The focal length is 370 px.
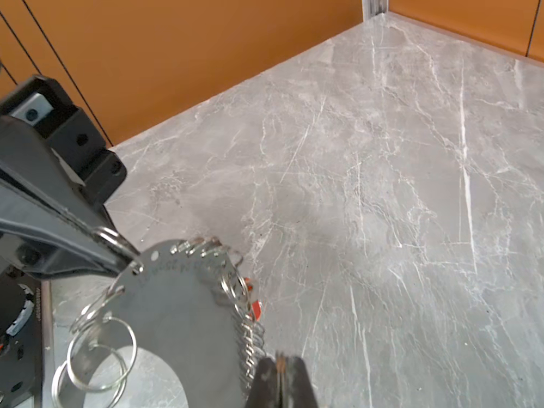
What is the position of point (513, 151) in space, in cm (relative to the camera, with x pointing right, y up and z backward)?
(28.4, 5.9, -42.0)

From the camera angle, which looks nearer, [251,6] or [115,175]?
[115,175]

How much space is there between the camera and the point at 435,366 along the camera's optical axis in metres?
0.301

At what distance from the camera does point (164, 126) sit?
631mm

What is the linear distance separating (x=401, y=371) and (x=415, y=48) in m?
0.512

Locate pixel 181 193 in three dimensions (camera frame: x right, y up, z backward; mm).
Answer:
(-124, 16, -507)

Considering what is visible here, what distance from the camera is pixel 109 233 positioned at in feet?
0.484

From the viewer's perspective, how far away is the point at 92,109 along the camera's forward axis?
0.644 metres

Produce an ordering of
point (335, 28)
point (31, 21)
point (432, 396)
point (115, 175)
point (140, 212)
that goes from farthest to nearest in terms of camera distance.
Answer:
1. point (335, 28)
2. point (31, 21)
3. point (140, 212)
4. point (432, 396)
5. point (115, 175)

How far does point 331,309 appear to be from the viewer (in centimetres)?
35.1

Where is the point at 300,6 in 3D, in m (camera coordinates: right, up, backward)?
(0.059, 0.380, -0.718)

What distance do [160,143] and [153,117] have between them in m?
0.132

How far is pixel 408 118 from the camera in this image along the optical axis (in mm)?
500

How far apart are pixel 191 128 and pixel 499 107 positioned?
0.457 m

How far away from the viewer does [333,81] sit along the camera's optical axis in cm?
60.4

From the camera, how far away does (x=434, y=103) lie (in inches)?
20.01

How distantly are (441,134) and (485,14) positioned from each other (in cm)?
28.7

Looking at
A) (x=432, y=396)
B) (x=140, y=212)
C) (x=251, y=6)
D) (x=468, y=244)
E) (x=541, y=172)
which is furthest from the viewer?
(x=251, y=6)

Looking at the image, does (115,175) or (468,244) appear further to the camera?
(468,244)

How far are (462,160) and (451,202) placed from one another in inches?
2.57

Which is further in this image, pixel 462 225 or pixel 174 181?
pixel 174 181

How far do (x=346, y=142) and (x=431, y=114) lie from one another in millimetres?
125

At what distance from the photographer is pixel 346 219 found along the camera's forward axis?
16.24 inches
